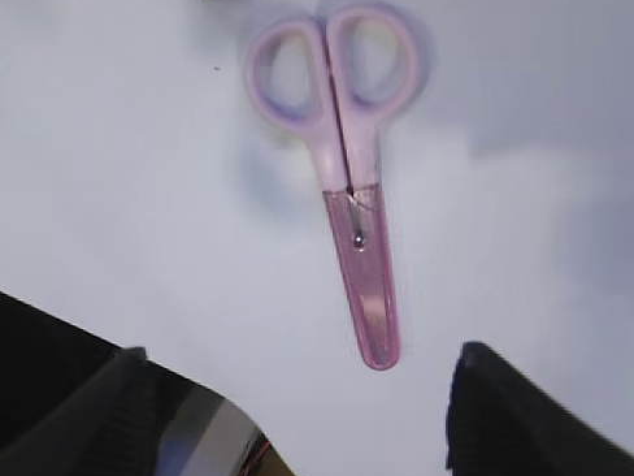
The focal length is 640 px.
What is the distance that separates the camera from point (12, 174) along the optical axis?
0.225m

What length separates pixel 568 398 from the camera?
0.743ft

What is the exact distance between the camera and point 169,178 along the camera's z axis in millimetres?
217

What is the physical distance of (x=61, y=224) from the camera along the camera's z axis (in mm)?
229

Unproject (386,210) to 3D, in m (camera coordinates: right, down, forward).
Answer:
(0.023, -0.009, 0.211)

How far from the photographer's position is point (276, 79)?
201mm

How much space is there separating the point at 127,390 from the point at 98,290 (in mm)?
146

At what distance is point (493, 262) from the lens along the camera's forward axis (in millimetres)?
213

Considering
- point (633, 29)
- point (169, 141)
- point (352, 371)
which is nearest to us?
point (633, 29)

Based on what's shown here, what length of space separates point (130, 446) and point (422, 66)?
14.0 cm

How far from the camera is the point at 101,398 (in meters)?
0.095

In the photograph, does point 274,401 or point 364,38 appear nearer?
point 364,38

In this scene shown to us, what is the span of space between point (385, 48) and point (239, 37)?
45 millimetres

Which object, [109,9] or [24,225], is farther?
[24,225]

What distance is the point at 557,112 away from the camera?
19.4 centimetres

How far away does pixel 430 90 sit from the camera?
0.643 feet

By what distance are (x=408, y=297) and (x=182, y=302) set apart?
3.23 inches

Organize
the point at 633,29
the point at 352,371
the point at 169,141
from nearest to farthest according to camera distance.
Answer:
1. the point at 633,29
2. the point at 169,141
3. the point at 352,371

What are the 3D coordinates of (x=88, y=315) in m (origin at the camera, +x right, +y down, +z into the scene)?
(-0.086, 0.029, 0.241)

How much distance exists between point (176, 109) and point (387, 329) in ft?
0.339

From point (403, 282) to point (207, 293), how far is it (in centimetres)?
7.1

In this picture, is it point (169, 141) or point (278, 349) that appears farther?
point (278, 349)

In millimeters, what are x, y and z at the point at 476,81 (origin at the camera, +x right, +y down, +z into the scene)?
(48, -47, 193)
